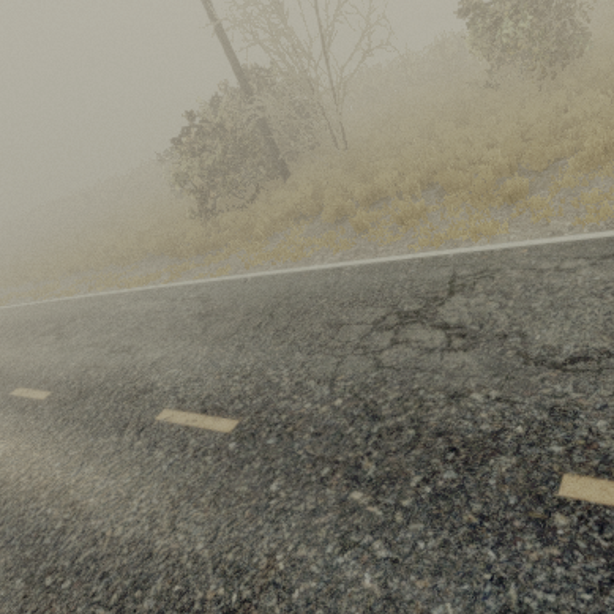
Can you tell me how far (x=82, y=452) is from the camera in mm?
6853

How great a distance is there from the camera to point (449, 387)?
14.8 feet

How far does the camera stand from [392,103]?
19594 millimetres

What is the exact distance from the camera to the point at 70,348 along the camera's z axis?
11044mm

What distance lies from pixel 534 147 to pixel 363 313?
15.2 feet

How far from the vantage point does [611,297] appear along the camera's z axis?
4478 mm

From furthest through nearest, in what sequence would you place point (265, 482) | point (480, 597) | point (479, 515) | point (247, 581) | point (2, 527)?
point (2, 527) > point (265, 482) > point (247, 581) > point (479, 515) > point (480, 597)

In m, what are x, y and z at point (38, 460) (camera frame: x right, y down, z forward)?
(-3.47, 2.02, 7.27)

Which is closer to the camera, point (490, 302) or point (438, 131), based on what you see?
point (490, 302)

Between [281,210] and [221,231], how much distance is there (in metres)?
2.86

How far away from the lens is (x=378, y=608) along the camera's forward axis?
3151 millimetres

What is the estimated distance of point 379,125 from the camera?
17.8m

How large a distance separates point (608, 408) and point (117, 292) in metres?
12.5

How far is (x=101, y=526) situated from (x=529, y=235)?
6.07m

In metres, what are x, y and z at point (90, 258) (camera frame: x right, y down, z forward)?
(-7.27, -1.70, 18.61)

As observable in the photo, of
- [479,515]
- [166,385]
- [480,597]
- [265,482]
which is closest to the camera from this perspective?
[480,597]

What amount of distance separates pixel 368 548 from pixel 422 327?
2.65m

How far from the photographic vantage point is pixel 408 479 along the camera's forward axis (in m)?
3.86

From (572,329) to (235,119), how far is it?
15663 mm

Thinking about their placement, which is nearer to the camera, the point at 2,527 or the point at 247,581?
the point at 247,581

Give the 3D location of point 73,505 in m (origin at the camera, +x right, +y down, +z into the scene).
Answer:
(-2.47, 2.15, 5.90)

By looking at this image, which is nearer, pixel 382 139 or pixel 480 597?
pixel 480 597
